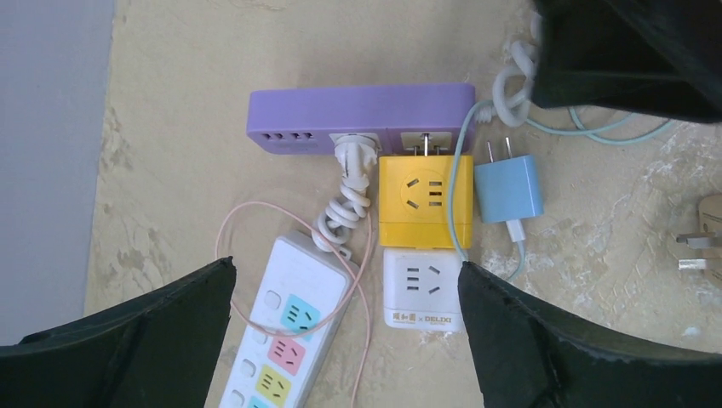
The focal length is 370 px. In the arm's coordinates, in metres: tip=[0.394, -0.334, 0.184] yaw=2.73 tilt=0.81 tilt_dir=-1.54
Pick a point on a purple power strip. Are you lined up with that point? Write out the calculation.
Purple power strip: pixel (299, 118)
Going straight down, the gripper lands at: (412, 228)
Error right in the image: about -0.078 m
Error up in the image: about 0.071 m
Image right, in the arm's axes = (cos(yaw), sin(yaw)) = (cos(2.73), sin(2.73)) = (-0.916, 0.400)
Image up, in the arm's axes = (-sin(yaw), cos(yaw)) = (-0.400, -0.916)
Move = error right * image right + error up * image up = -0.078 * (-0.916, 0.400) + 0.071 * (-0.400, -0.916) = (0.043, -0.096) m
Target = tip + move = (0.394, -0.334) + (0.043, -0.096) = (0.437, -0.430) m
Length of the move = sqrt(0.043^2 + (-0.096)^2) = 0.105 m
Lined up (within 0.02 m)? 0.105 >= 0.02, so no
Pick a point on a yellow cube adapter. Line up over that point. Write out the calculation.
Yellow cube adapter: pixel (412, 174)
Going straight down, the gripper lands at: (412, 228)
Error right in the image: about -0.002 m
Error up in the image: about 0.034 m
Image right, in the arm's axes = (cos(yaw), sin(yaw)) = (cos(2.73), sin(2.73)) = (-0.916, 0.400)
Image up, in the arm's axes = (-sin(yaw), cos(yaw)) = (-0.400, -0.916)
Move = error right * image right + error up * image up = -0.002 * (-0.916, 0.400) + 0.034 * (-0.400, -0.916) = (-0.012, -0.032) m
Target = tip + move = (0.394, -0.334) + (-0.012, -0.032) = (0.382, -0.366) m
Length of the move = sqrt((-0.012)^2 + (-0.032)^2) = 0.034 m
Lined up before moving (within 0.02 m)? 0.034 >= 0.02, so no
